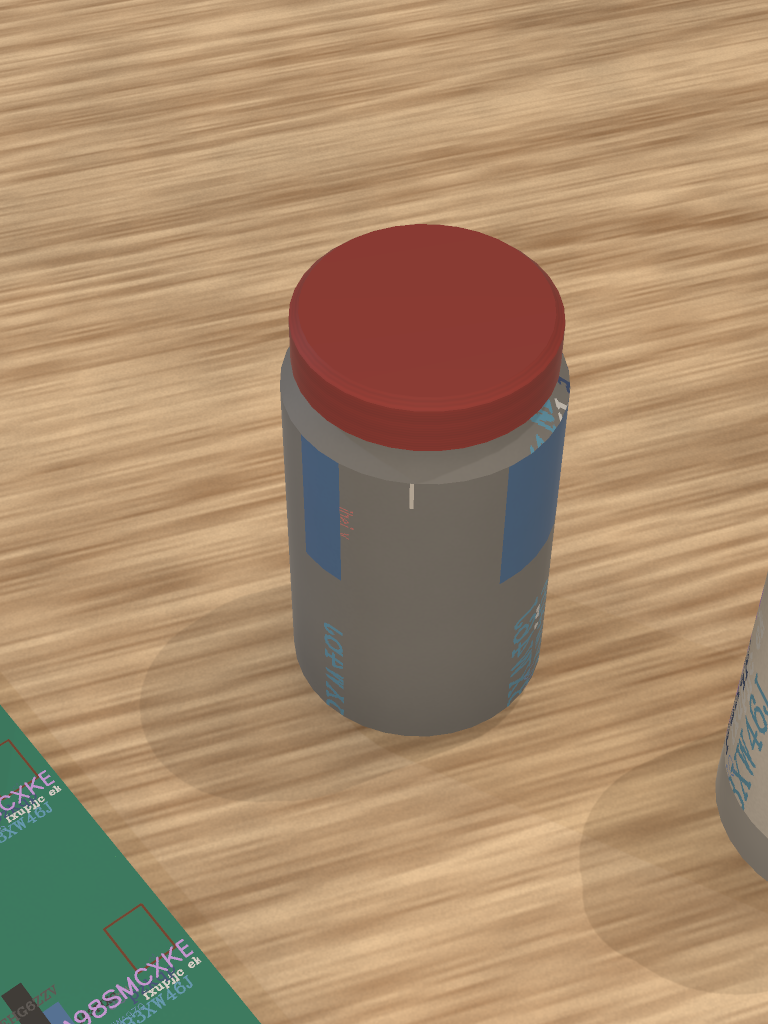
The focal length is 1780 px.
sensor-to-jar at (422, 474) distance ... 13.9 inches
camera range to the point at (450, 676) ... 15.9 inches
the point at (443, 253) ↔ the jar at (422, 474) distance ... 1.9 inches
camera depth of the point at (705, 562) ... 18.3 inches
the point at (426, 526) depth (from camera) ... 14.3 inches
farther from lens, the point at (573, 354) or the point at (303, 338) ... the point at (573, 354)
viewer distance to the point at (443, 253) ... 14.6 inches
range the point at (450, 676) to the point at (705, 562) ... 3.7 inches
